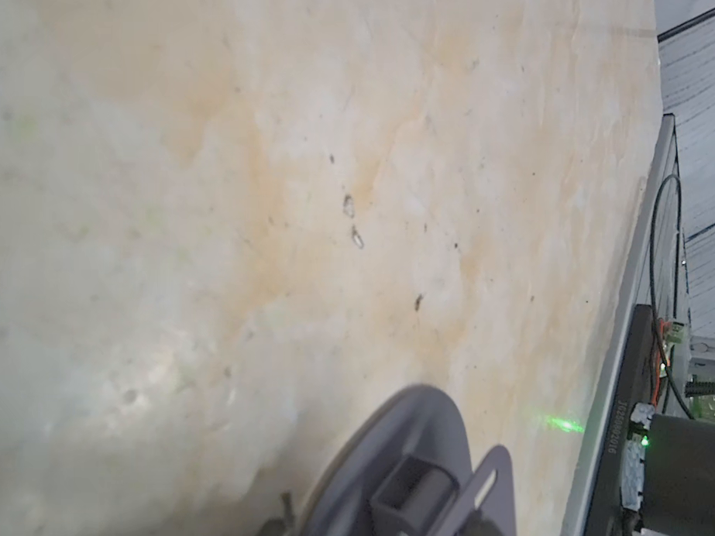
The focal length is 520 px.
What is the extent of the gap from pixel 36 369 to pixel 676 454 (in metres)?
0.31

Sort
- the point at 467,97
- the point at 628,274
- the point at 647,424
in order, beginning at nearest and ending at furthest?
the point at 467,97
the point at 647,424
the point at 628,274

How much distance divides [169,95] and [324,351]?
54 millimetres

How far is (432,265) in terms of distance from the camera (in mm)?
140

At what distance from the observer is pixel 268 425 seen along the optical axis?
0.309 ft

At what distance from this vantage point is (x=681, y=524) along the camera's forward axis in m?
0.28

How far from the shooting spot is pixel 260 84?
3.45 inches

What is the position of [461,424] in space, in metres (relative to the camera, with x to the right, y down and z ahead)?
(0.029, 0.041, 0.148)

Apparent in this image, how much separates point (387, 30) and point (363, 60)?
0.01 meters

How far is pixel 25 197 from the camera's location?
0.199 feet

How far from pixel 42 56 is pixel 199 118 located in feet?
0.07

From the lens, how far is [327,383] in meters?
0.11

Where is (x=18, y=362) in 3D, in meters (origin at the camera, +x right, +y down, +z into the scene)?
(-0.039, 0.010, 0.062)

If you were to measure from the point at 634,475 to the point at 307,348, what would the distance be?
10.33 inches

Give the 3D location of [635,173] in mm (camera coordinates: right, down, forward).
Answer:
(198, -63, 365)

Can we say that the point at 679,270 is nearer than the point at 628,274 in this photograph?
No

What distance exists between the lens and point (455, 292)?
0.15m

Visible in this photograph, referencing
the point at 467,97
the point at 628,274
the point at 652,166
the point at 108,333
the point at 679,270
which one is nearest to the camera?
the point at 108,333

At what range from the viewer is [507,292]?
184 millimetres

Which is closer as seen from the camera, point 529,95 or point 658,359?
point 529,95

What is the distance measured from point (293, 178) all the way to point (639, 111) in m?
0.35

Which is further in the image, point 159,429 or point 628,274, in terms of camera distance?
point 628,274

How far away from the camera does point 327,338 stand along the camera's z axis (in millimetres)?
106
